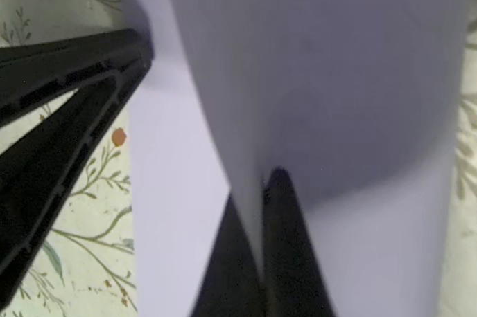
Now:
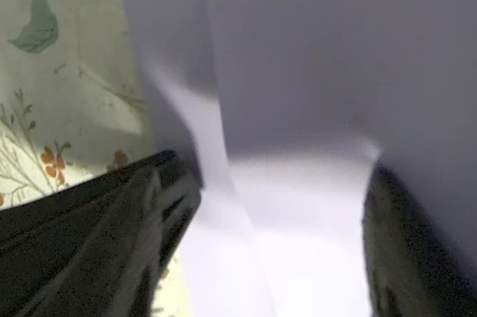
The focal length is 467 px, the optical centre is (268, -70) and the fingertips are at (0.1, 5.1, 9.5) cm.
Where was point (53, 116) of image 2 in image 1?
[45, 25]
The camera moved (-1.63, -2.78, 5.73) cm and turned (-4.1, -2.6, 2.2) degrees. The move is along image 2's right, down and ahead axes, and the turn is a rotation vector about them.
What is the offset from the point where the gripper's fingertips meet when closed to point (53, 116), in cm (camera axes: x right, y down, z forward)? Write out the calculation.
Match in image 1: (45, 25)
Lens distortion: small
Without the rotation = (45, 25) rotated by (4.1, 2.6, -2.2) degrees = (76, -3)
Shift in y = -3 - 116 = -119 px
Pixels from centre = -3 - (-70) = 67 px
Depth = (focal length · move down - pixels from centre · move ahead) / shift = (467 · (-2.78) - 67 · 5.73) / (-119) = (-1298.26 - 383.91) / (-119) = -1682.17 / (-119) = 14.1 cm
Right of the camera ≈ -6.5 cm
Down from the camera ≈ 5.3 cm
Offset = (right, down, depth) - fingertips = (-6.5, 5.3, 14.1) - (0.1, 5.1, 9.5) = (-6.6, 0.2, 4.6) cm
Would closing now pinch that exact spot? no
